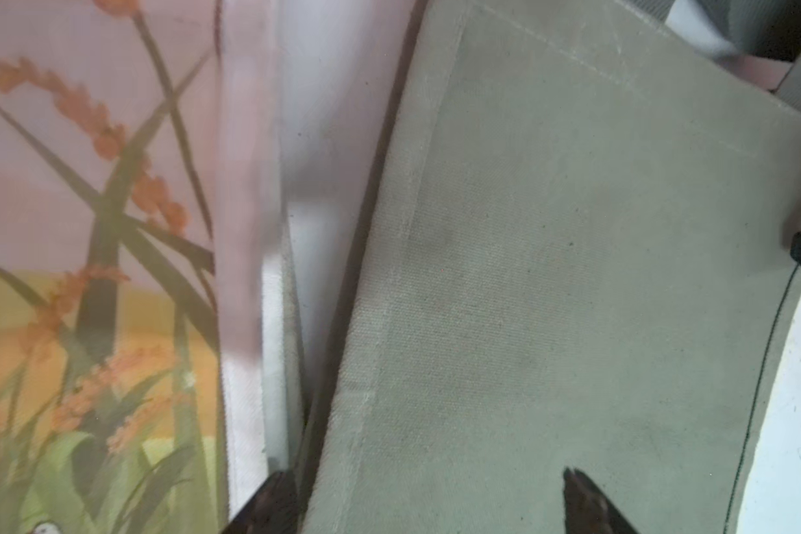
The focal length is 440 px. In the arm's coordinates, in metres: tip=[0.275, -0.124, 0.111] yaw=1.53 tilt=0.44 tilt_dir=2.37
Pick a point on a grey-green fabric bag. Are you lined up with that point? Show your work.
Grey-green fabric bag: at (602, 187)
Spot straight below the gripper: (378, 390)
Error right in the image ≈ 0.088 m
Error up in the image ≈ 0.062 m
Image right, in the arm's axes = (cos(yaw), sin(yaw)) = (cos(1.53), sin(1.53)) = (0.041, 0.999)
Image up, in the arm's axes = (-sin(yaw), cos(yaw)) = (-0.999, 0.041)
Move = error right · image right + error up · image up = 0.088 · (0.041, 0.999) + 0.062 · (-0.999, 0.041) = (-0.058, 0.090) m
Target = tip + move = (0.275, -0.124) + (-0.058, 0.090) = (0.217, -0.034) m
Length of the move = √((-0.058)² + 0.090²) = 0.107 m
Lined up (within 0.02 m)? 0.107 ≥ 0.02, so no
